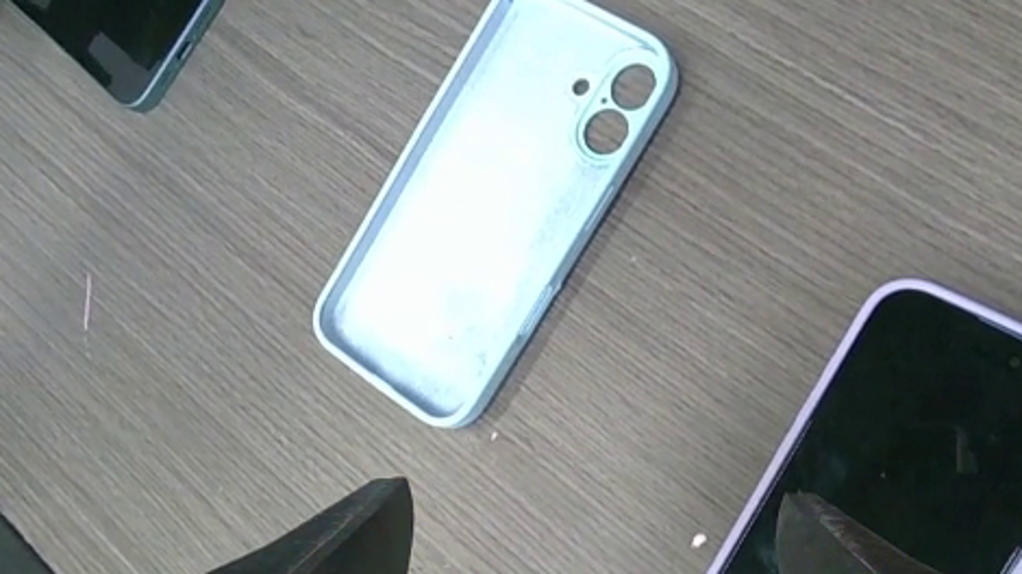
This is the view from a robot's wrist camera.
**Between the phone near (953,429) and the light blue case, what's closest to the camera? Use a full sentence.**
For the phone near (953,429) versus the light blue case, closer to the camera is the phone.

**What's the overall length of the light blue case in m? Use a full sentence.**
The longest side of the light blue case is approximately 0.154 m.

